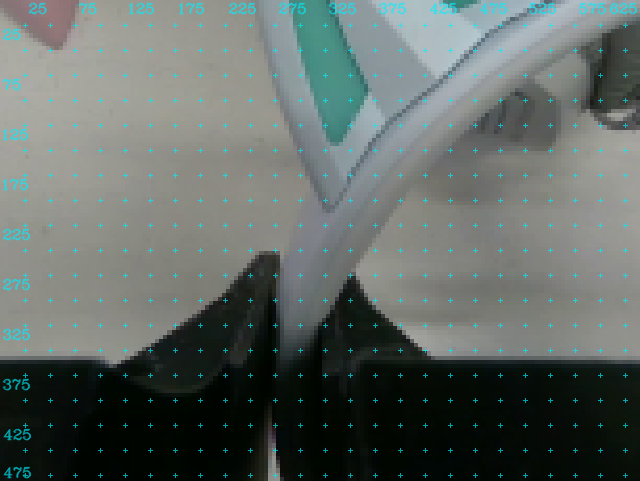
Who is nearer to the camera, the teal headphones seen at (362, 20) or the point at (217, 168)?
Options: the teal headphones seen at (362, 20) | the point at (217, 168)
the teal headphones seen at (362, 20)
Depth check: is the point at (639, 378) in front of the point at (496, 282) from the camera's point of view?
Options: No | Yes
Yes
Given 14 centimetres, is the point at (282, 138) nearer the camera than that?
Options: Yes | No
No
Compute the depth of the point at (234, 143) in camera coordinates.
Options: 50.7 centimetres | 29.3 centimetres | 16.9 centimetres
29.3 centimetres
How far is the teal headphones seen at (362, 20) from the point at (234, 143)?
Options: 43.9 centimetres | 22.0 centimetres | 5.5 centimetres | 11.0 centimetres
22.0 centimetres
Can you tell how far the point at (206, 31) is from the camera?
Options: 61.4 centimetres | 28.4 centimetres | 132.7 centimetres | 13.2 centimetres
28.4 centimetres
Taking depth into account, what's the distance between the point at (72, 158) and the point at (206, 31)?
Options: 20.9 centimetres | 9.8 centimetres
9.8 centimetres
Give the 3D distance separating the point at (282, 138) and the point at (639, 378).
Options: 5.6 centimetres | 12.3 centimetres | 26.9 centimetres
26.9 centimetres
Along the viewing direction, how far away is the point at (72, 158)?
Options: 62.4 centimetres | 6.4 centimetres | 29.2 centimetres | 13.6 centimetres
29.2 centimetres
